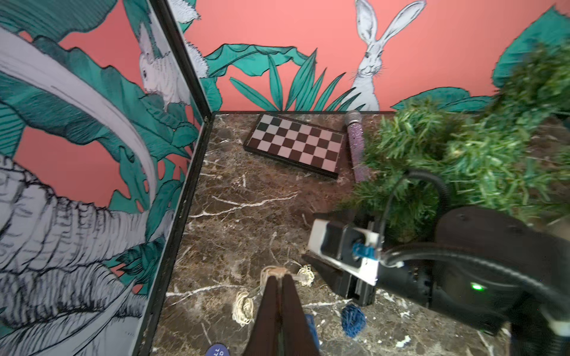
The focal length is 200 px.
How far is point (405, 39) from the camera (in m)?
0.529
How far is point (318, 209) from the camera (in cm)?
50.7
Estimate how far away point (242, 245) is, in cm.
46.7
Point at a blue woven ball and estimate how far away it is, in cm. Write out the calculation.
Pixel: (353, 319)
Opposite edges: (342, 328), (361, 310)
Apparent size = sqrt((361 - 342)**2 + (328 - 310)**2) = 26 px
True size ~ 4.8 cm
Depth = focal length * true size / apparent size = 200 * 4.8 / 26 = 36.9 cm
